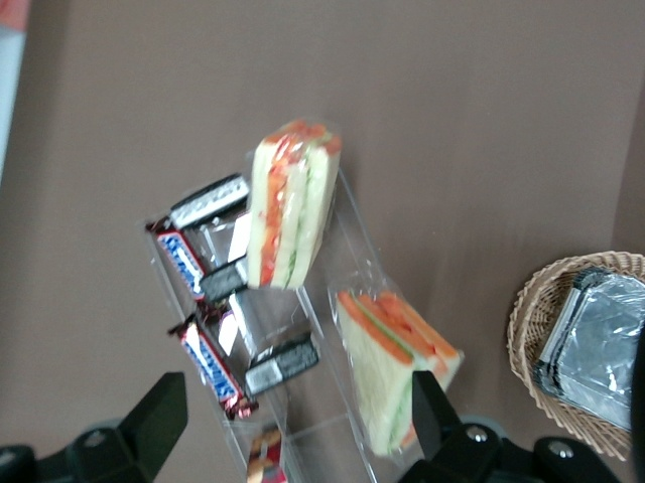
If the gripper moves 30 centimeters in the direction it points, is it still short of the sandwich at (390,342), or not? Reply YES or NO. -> NO
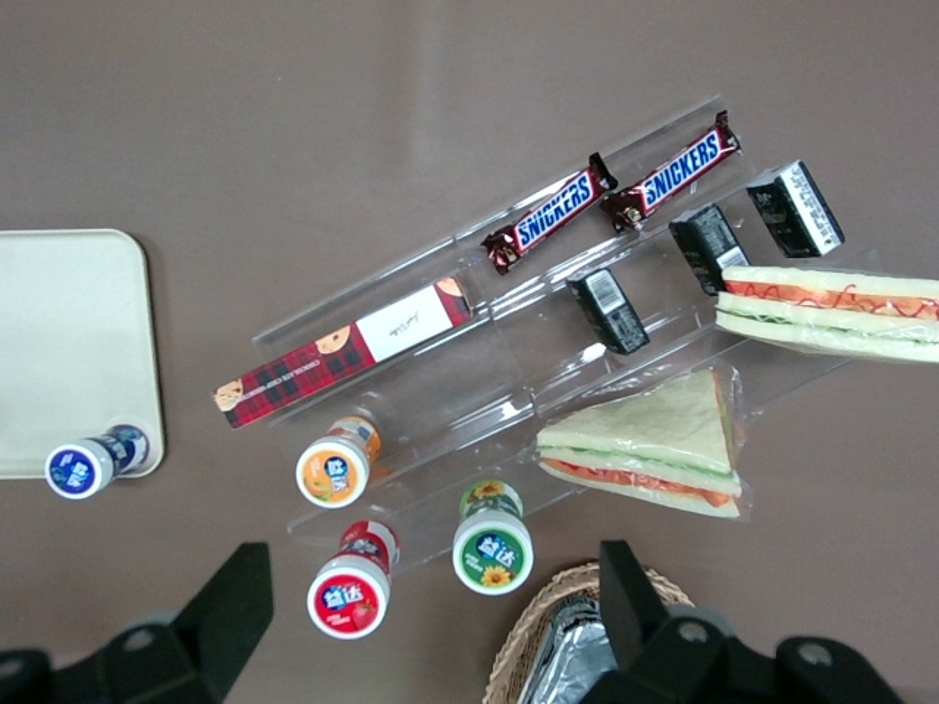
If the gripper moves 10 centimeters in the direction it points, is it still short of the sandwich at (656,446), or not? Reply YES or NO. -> YES
